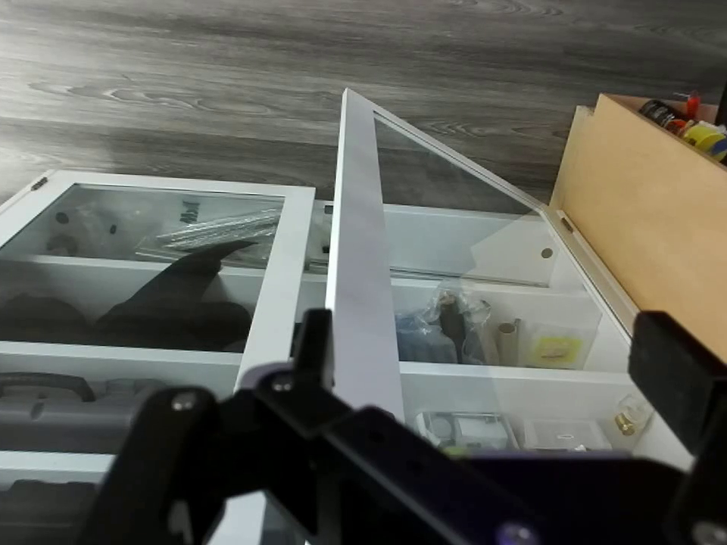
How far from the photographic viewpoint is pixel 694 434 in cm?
12.8

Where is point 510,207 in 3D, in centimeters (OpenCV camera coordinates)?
(40.1, -17.8, 149.9)

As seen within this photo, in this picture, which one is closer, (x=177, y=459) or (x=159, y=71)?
(x=177, y=459)

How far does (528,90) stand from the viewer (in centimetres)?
135.3

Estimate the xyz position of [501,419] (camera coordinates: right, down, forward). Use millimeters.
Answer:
(231, 247, 922)

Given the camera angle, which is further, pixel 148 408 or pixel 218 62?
pixel 218 62

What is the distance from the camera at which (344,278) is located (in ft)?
1.736

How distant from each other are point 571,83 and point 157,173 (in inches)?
41.93

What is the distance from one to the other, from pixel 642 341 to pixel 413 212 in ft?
4.082

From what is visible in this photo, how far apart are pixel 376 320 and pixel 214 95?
1042 mm

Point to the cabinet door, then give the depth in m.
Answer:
(360, 249), 0.594 m

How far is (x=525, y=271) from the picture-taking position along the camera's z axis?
1434 mm

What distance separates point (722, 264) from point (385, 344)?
0.657 meters

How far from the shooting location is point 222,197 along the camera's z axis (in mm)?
1320

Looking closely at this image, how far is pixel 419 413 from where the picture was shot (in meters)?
0.921

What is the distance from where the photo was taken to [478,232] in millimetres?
1455

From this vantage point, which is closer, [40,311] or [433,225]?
[40,311]

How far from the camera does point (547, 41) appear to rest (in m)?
1.292
